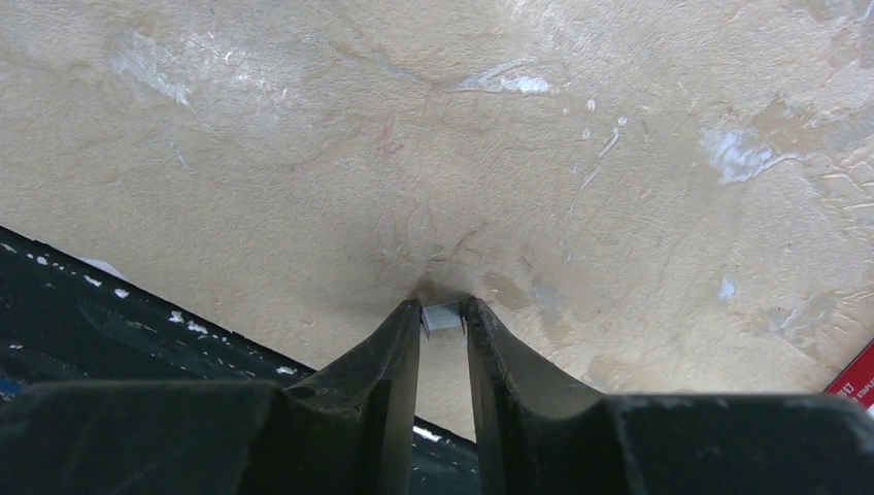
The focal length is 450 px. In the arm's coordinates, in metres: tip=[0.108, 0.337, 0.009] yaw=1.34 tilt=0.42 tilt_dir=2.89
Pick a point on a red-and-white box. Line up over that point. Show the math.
Red-and-white box: pixel (850, 386)
Going straight down, the gripper lands at: (439, 323)
Offset right in the image ≈ 0.151 m
Offset up in the image ≈ -0.028 m
Image right, in the arm's axes = (cos(yaw), sin(yaw)) = (cos(1.34), sin(1.34)) = (0.229, 0.973)
Image up, in the arm's axes = (-sin(yaw), cos(yaw)) = (-0.973, 0.229)
Move = offset right × image right + offset up × image up = 0.151 × (0.229, 0.973) + (-0.028) × (-0.973, 0.229) = (0.062, 0.141) m
Target = tip + move = (0.108, 0.337) + (0.062, 0.141) = (0.170, 0.478) m
Distance to move = √(0.062² + 0.141²) = 0.154 m
Lined up to begin with (within 0.02 m)? 0.154 ≥ 0.02, so no
